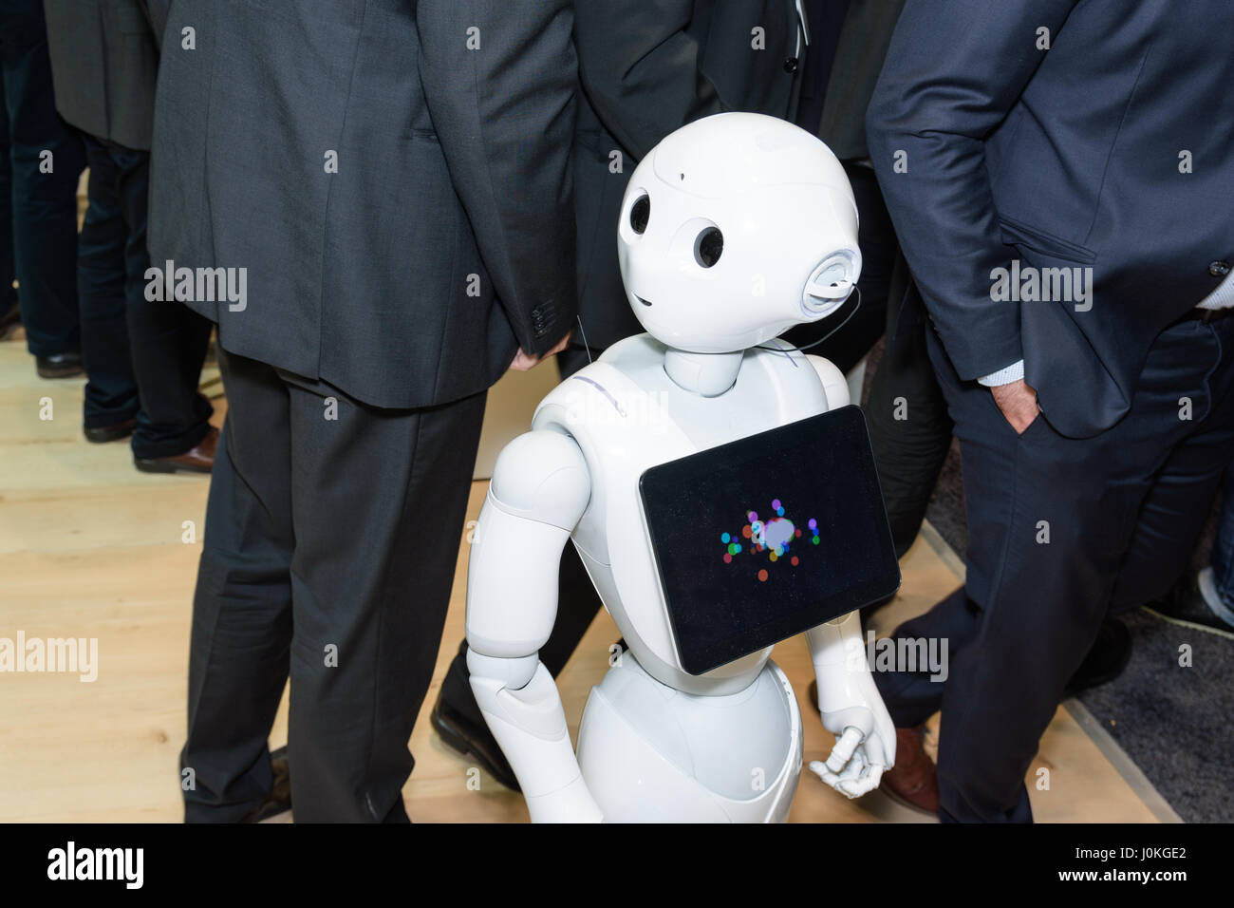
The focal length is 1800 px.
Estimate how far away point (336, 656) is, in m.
2.09
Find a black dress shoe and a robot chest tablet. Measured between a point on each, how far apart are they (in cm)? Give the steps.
Black dress shoe: at (472, 742), depth ≈ 246.0 cm
Robot chest tablet: at (768, 538), depth ≈ 168.2 cm
Difference across the image ≈ 46.3 cm
Depth difference = 246.0 - 168.2 = 77.8 cm
Straight-line distance = √(difference across the image² + depth difference²) = √(46.3² + 77.8²) = 90.5 cm
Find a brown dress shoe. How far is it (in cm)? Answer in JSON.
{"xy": [912, 773], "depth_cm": 246.8}
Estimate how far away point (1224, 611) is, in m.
2.93
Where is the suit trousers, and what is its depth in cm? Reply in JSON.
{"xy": [321, 595], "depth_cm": 208.9}
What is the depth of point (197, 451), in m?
3.21
